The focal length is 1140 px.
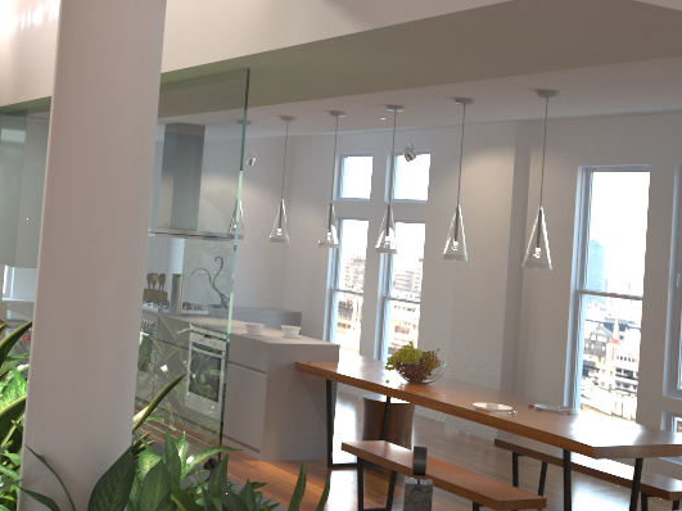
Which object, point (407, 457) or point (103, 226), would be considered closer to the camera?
point (103, 226)

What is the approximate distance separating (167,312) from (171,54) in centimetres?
111

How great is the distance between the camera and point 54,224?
131 inches

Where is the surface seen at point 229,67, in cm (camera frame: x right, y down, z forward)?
(-44, -74, 444)

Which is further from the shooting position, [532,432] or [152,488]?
[532,432]

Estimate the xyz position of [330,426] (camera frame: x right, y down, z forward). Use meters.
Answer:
(-0.08, 1.20, 8.15)

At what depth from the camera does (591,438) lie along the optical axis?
6031 millimetres

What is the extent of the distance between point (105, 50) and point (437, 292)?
305 inches

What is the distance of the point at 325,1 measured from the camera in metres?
3.65

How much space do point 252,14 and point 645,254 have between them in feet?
17.8

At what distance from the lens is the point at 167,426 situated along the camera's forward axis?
15.9ft

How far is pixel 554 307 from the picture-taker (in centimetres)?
954

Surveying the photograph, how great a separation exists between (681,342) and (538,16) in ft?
19.5

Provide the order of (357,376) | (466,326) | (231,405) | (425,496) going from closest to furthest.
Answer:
(425,496), (357,376), (231,405), (466,326)

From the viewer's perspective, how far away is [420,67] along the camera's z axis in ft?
13.6

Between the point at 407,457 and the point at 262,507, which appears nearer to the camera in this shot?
the point at 262,507

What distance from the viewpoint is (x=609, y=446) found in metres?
5.85

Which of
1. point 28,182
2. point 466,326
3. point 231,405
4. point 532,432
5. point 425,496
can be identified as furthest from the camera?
point 466,326

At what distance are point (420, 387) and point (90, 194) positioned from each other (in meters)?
4.46

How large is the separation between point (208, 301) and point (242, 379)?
156 inches

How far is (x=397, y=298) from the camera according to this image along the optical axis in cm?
1145

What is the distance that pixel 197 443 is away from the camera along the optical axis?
459cm

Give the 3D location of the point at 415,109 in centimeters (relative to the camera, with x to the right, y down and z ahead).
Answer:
(51, -100, 781)
